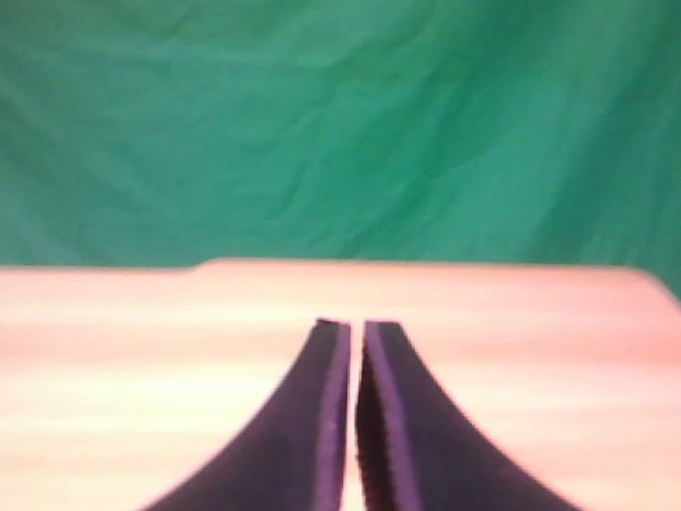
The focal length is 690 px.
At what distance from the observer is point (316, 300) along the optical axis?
2.386ft

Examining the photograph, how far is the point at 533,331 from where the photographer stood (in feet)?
2.285

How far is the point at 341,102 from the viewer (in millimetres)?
1000

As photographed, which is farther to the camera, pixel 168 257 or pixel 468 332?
pixel 168 257

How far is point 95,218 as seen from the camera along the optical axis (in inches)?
42.87

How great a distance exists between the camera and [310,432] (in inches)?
3.27

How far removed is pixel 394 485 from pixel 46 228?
3.678ft

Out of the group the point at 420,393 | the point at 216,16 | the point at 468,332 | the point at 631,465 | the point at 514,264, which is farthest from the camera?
the point at 514,264

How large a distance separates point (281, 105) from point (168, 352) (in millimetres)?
485

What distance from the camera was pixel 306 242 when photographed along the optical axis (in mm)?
1124

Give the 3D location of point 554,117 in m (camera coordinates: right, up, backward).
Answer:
(0.321, 0.207, -1.017)

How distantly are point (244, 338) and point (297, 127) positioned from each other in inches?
17.75

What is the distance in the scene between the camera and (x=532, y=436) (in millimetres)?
562

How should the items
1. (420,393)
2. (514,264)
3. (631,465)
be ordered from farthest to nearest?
(514,264) → (631,465) → (420,393)

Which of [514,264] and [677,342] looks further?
[514,264]

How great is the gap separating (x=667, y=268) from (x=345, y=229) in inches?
20.90

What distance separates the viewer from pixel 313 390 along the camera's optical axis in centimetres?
9.3

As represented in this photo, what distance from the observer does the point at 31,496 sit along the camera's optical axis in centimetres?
48.4

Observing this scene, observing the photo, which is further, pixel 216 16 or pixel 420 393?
pixel 216 16

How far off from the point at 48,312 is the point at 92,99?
422mm

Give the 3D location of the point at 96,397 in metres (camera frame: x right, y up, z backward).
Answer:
(-0.198, -0.115, -0.575)

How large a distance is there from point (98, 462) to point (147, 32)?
2.083 feet

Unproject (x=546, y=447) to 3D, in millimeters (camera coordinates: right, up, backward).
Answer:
(163, -152, -551)
